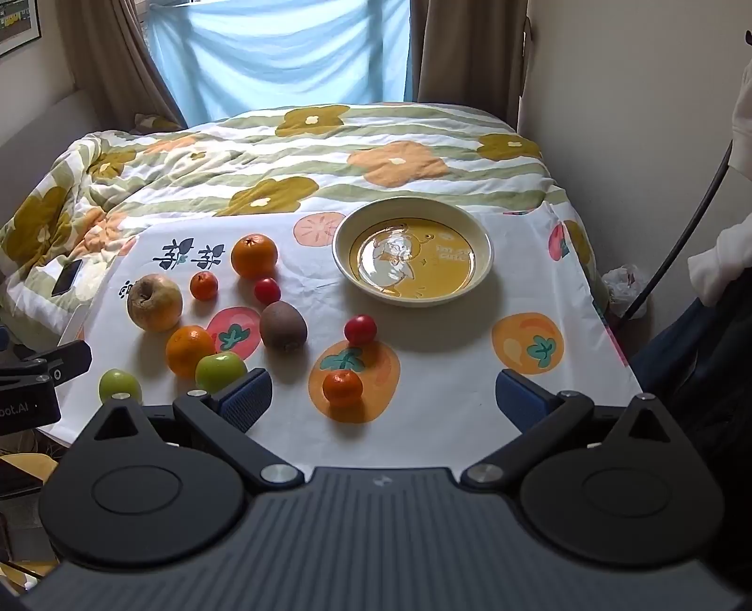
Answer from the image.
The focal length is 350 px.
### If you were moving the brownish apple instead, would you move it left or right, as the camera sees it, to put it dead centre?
Right.

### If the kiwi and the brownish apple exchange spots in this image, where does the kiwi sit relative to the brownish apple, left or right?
Left.

